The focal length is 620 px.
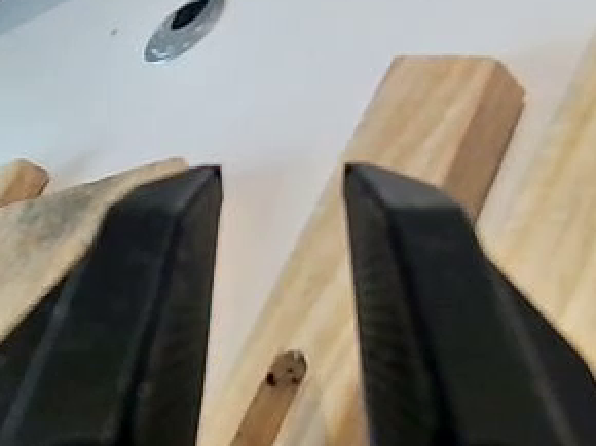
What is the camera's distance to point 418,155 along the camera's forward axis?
15.5 cm

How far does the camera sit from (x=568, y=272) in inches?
4.82

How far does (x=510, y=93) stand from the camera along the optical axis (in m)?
0.164

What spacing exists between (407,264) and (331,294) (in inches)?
2.93

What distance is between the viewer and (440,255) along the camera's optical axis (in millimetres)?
72

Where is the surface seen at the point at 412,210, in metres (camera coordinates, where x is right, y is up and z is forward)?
(0.014, 0.002, 0.079)

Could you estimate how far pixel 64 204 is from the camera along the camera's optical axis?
0.240m

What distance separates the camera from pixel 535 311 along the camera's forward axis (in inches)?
2.72

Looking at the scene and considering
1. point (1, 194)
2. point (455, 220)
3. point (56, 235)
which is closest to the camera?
point (455, 220)

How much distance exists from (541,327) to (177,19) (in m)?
0.330

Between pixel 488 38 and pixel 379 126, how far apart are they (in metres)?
0.057

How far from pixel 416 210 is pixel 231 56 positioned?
23.3cm

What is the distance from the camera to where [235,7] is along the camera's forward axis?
327 millimetres

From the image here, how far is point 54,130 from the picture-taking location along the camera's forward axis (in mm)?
368

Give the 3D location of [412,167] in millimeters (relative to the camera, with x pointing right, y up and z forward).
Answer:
(28, 14, 153)

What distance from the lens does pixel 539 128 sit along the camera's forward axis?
0.542ft

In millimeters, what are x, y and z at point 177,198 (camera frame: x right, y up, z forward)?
(-16, 3, 83)

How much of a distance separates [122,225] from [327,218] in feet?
0.288

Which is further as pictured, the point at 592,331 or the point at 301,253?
the point at 301,253

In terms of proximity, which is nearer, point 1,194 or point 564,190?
point 564,190

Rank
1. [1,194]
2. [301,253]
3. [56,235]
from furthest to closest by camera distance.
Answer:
[1,194]
[56,235]
[301,253]
